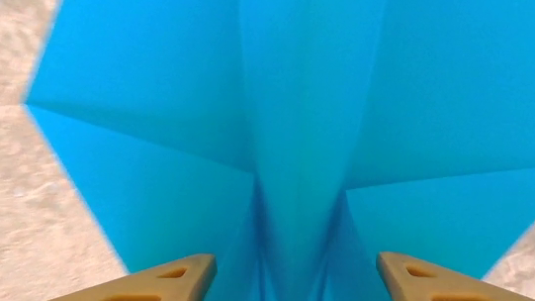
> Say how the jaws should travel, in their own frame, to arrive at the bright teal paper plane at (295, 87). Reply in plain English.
0.0 inches left, 1.5 inches up and 0.9 inches forward from the fingertips.
